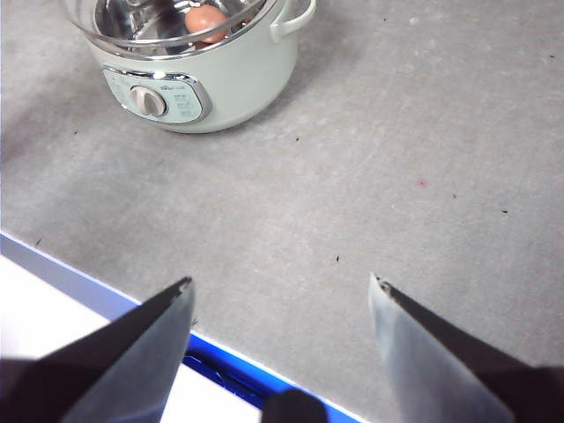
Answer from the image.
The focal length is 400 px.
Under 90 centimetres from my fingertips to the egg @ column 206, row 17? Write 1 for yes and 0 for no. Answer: 1
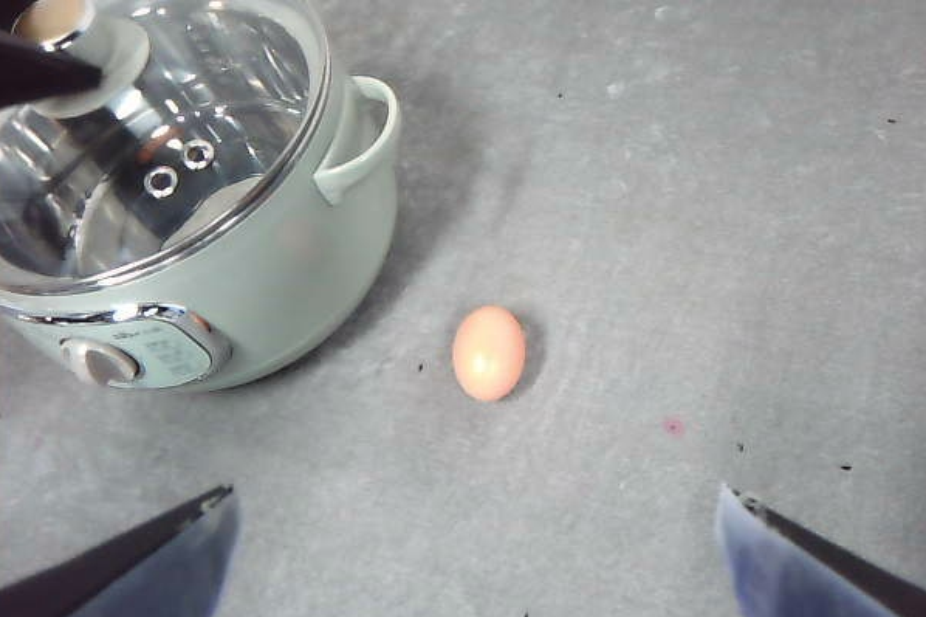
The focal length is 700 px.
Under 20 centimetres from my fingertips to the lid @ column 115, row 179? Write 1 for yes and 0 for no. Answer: 0
